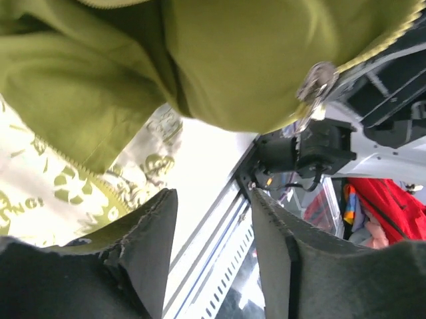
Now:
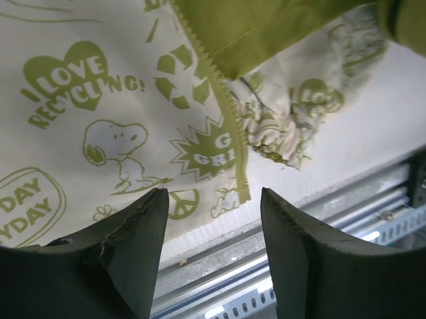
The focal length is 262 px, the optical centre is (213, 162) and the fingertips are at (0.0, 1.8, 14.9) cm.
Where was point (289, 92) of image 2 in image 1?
[140, 167]
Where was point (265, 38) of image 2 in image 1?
[112, 143]
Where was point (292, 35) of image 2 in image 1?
[127, 137]
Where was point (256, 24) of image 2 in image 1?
[103, 138]
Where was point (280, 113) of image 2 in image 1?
[141, 182]
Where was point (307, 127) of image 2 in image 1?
[161, 183]
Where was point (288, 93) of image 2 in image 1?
[140, 168]
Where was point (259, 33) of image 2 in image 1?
[107, 142]
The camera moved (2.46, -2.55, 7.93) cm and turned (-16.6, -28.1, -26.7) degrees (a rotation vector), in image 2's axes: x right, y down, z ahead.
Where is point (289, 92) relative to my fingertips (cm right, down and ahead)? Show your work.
In image 1: (140, 167)
Lens distortion: small
Corrected for the turn = (140, 167) rotated by (16.6, 28.1, 26.7) degrees = (292, 87)
Parallax in y = 87 - 92 = -5 px, too small to triangulate
Depth: about 16.5 cm
Right of the camera = (x - centre x) * depth / focal length = (289 - 213) * 16.5 / 262 = 4.8 cm
Down from the camera = (y - centre y) * depth / focal length = (92 - 162) * 16.5 / 262 = -4.4 cm
From the fingertips = (right, down, depth) - fingertips = (4.8, -4.4, 16.5) - (0.0, 1.8, 14.9) = (4.8, -6.2, 1.6) cm
Is that point where the fingertips would close? no
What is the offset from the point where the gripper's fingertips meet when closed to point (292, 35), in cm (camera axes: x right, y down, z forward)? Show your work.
In image 1: (127, 137)
Lens distortion: small, but the point shifts too little to triangulate reliably
Depth: about 13.4 cm
Right of the camera = (x - centre x) * depth / focal length = (292 - 213) * 13.4 / 262 = 4.0 cm
Down from the camera = (y - centre y) * depth / focal length = (35 - 162) * 13.4 / 262 = -6.5 cm
From the fingertips = (right, down, depth) - fingertips = (4.0, -6.5, 13.4) - (0.0, 1.8, 14.9) = (4.0, -8.3, -1.5) cm
Is that point where the fingertips would close? no
